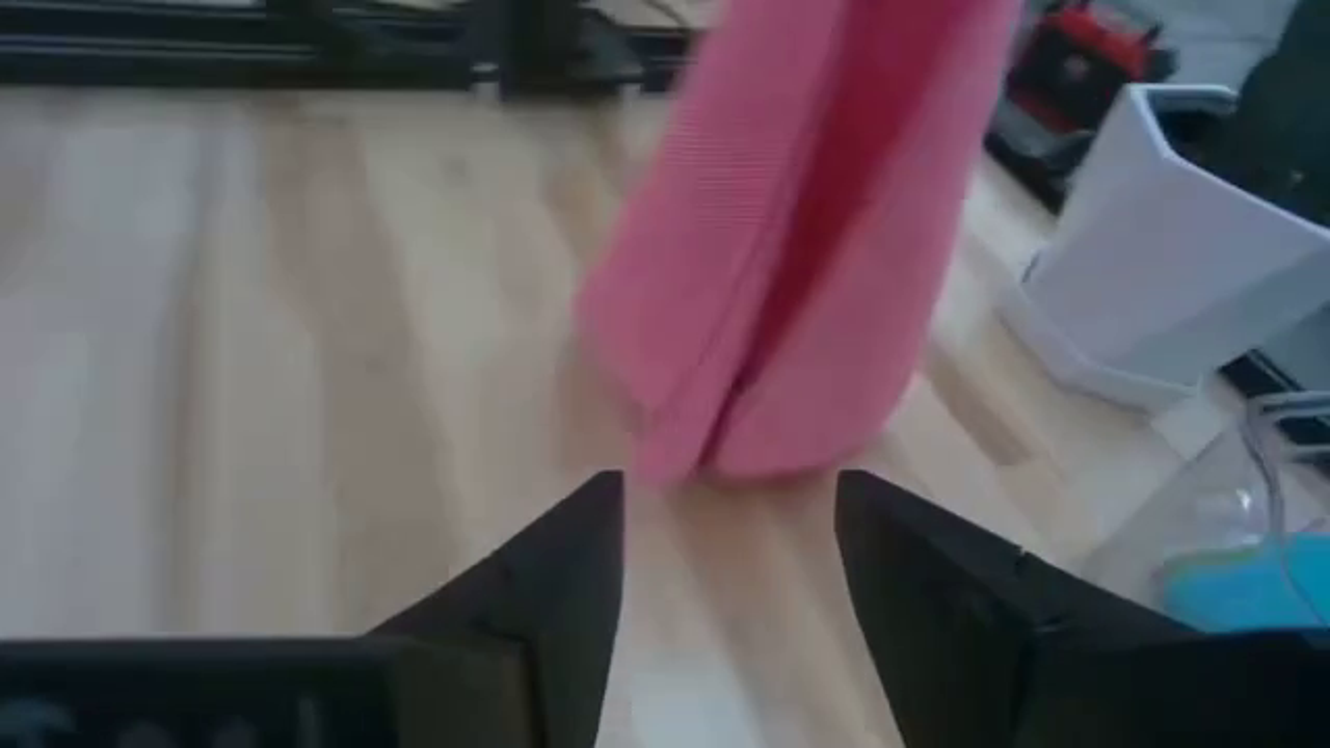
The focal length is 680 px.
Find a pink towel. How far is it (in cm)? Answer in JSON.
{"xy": [755, 302], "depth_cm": 24.6}
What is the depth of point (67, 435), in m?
0.26
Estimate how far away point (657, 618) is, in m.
0.26
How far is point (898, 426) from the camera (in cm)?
35.7
